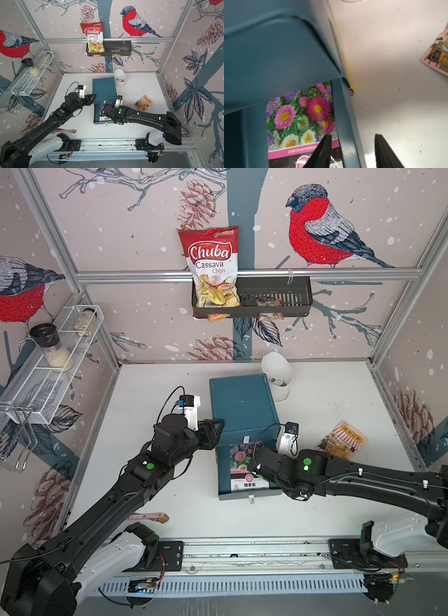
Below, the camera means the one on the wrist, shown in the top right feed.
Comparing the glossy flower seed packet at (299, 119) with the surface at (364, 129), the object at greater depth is the surface at (364, 129).
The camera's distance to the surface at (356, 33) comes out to 10.9 inches.
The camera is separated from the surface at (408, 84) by 8.7 inches.
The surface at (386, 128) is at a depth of 8.5 inches.
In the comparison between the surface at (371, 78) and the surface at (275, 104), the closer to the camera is the surface at (275, 104).
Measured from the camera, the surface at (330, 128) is 6.6 inches away.
